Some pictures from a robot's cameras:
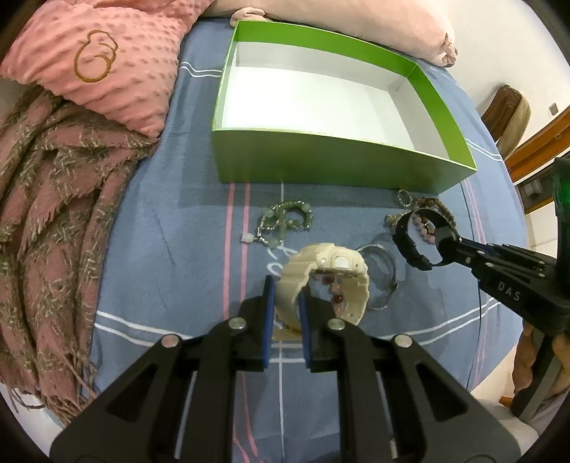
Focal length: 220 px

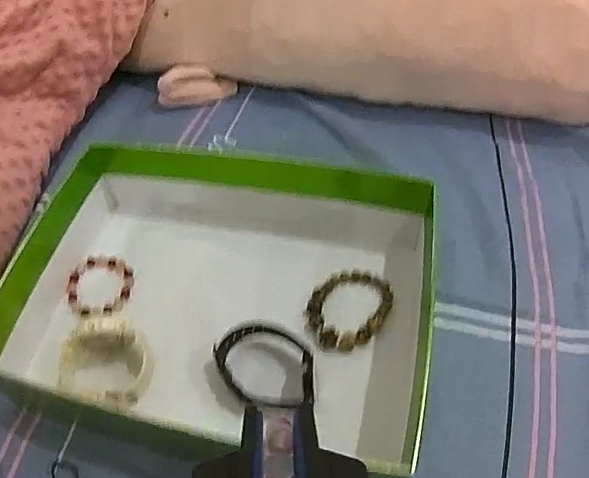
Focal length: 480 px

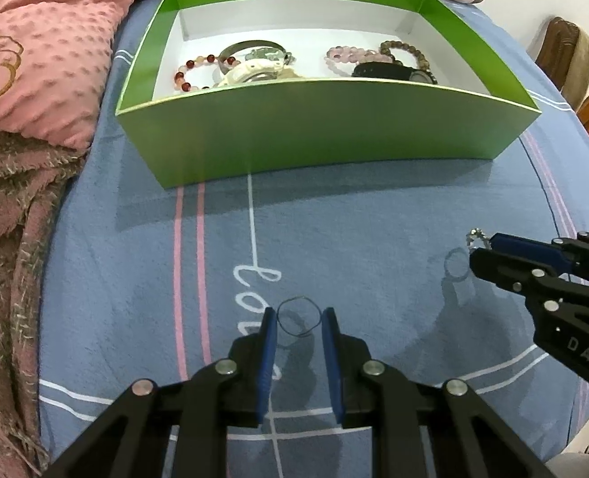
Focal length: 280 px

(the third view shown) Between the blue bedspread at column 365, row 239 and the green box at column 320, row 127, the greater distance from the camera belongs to the blue bedspread.
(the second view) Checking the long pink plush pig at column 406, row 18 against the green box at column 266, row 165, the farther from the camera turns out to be the long pink plush pig.
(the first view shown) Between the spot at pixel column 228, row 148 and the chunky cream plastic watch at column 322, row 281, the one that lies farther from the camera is the chunky cream plastic watch at column 322, row 281.
